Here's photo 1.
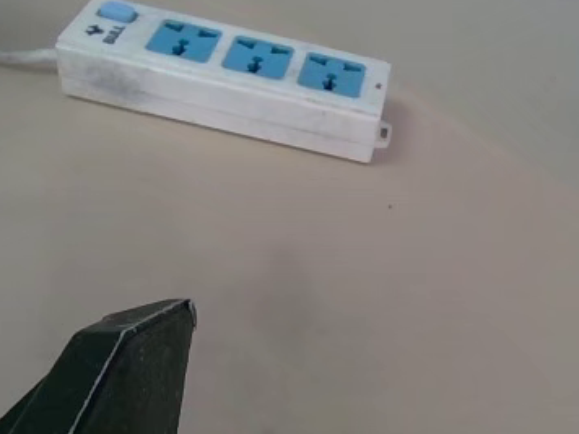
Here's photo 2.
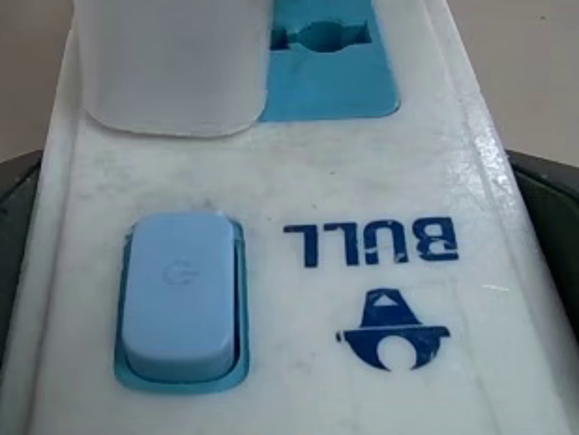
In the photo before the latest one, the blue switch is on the left.
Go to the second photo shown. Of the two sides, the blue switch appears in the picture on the left.
